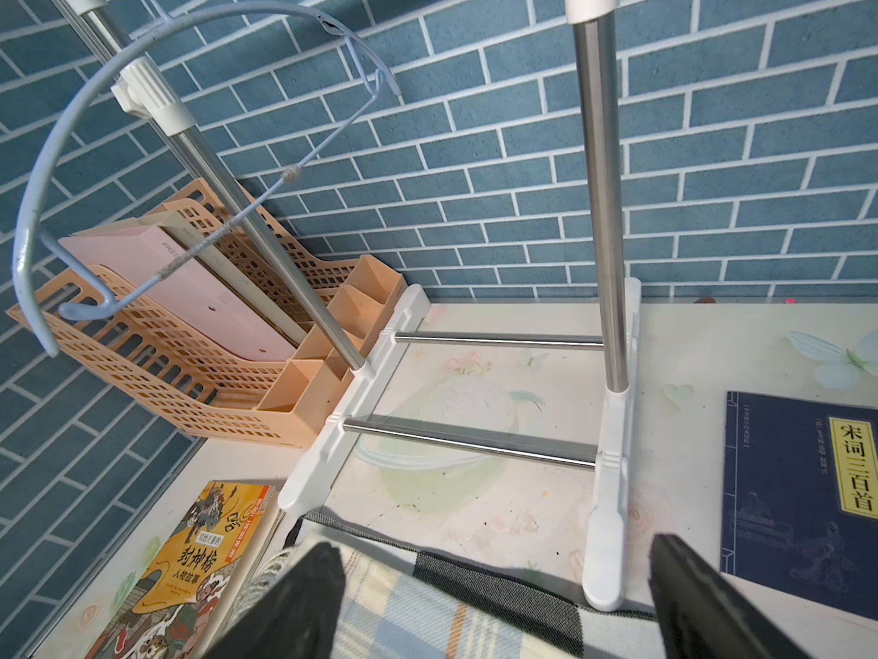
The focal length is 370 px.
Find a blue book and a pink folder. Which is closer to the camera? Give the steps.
Blue book: pixel (819, 539), depth ≈ 31.8 cm
Pink folder: pixel (139, 250), depth ≈ 42.0 cm
Depths: 31.8 < 42.0
Closer to the camera: blue book
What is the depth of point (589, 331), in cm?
56.0
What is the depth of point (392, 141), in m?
0.537
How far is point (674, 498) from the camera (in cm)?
37.6
